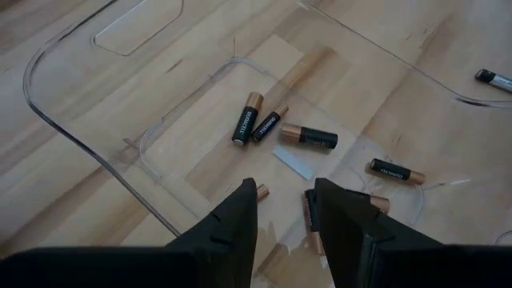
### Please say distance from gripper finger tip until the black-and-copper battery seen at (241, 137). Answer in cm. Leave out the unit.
11.6

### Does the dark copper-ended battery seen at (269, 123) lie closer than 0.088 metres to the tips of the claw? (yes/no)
no

